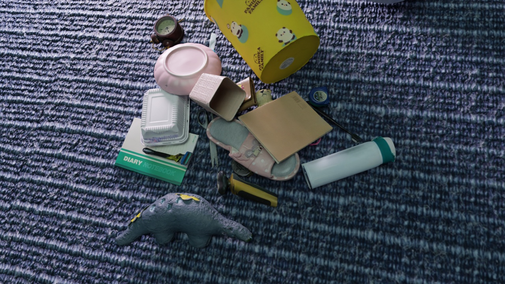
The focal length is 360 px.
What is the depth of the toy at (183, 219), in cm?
89.3
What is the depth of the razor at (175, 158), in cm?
98.0
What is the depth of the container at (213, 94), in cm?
93.8
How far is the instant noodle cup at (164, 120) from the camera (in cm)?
100.2
